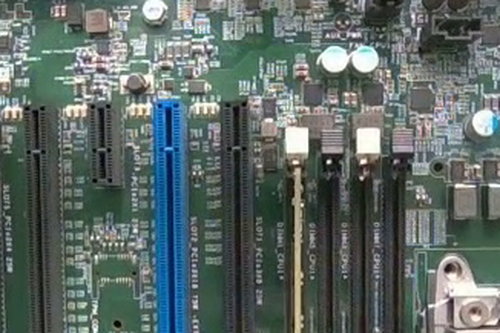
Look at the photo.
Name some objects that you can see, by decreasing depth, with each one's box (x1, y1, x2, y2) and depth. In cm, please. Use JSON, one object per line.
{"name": "black RAM slot", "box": [87, 101, 124, 187], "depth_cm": 18.1}
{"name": "silver cylindrical capacitor", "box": [463, 109, 500, 141], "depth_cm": 18.0}

